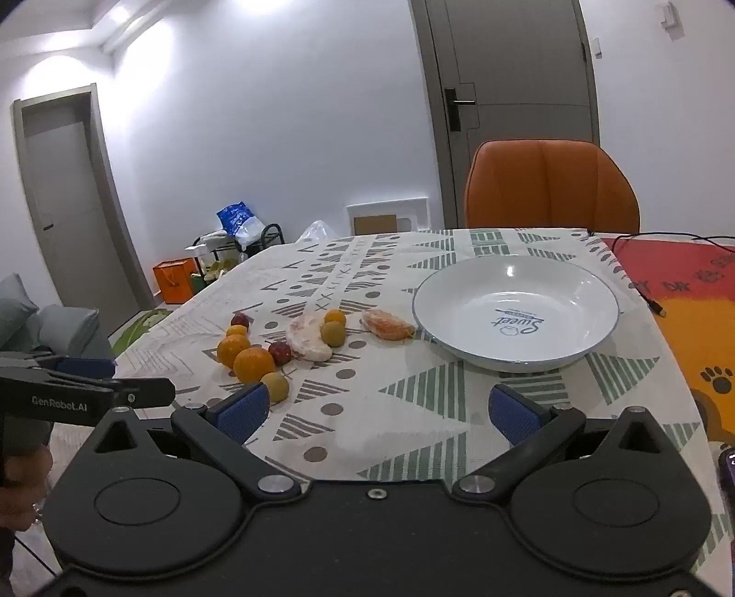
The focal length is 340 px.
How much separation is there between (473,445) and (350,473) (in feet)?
0.29

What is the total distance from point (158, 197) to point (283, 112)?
1.28 metres

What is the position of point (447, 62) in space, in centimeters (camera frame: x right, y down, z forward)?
(34.8, -119.7, 137.4)

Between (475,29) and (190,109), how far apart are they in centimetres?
180.6

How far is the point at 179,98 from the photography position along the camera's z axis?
173.2 cm

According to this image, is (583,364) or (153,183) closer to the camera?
(583,364)

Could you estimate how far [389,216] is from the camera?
5.970 ft

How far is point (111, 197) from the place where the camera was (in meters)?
1.98

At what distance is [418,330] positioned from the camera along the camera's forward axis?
354 mm

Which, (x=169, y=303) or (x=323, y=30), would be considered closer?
(x=323, y=30)

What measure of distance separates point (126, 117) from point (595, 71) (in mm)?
3169

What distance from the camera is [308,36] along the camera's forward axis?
142.8 cm

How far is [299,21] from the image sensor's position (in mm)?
1385

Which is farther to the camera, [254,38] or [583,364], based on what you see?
[254,38]

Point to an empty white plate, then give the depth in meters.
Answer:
[515,312], 0.344 meters

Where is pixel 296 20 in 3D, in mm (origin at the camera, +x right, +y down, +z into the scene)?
(-449, -1568, 1384)

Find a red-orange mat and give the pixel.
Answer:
(689, 294)

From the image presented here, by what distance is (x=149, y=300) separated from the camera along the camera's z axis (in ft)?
7.94

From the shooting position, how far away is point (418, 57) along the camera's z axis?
139.2cm
